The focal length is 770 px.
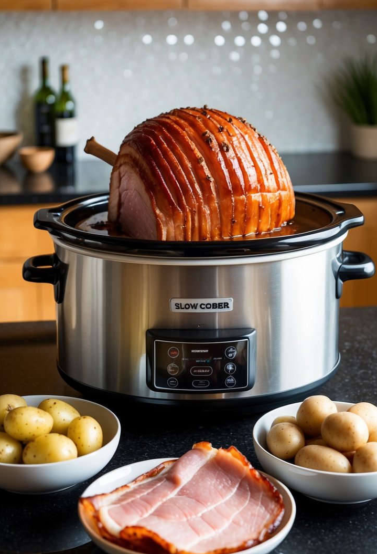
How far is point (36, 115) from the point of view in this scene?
2.94 m

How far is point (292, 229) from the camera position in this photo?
3.75 feet

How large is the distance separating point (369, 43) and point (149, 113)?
3.09ft

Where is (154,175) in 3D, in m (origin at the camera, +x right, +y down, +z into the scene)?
(-0.05, -0.14, 1.05)

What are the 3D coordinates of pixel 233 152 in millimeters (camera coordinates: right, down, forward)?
(63, -175, 1073)

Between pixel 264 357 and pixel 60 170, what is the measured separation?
196 centimetres

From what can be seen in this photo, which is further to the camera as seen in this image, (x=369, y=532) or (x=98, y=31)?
(x=98, y=31)

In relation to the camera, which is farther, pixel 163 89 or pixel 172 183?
pixel 163 89

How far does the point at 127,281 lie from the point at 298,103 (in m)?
2.37

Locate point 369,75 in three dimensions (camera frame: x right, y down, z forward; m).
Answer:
(0.71, -0.78, 2.98)

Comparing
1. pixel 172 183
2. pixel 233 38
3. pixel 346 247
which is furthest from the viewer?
pixel 233 38

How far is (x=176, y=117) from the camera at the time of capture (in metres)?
1.12

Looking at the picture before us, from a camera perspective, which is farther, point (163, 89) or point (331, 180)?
point (163, 89)

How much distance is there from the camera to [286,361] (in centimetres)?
100

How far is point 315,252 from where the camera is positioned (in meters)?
0.99

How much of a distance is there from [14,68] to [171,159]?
2126 millimetres

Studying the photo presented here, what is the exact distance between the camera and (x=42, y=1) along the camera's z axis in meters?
2.58

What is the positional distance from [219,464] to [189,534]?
118mm

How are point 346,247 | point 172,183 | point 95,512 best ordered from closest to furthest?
1. point 95,512
2. point 172,183
3. point 346,247

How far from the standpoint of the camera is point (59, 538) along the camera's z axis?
0.78 m

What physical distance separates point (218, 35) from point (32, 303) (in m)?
1.33

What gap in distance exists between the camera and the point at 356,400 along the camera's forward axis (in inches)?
42.4

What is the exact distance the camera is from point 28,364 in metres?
1.23
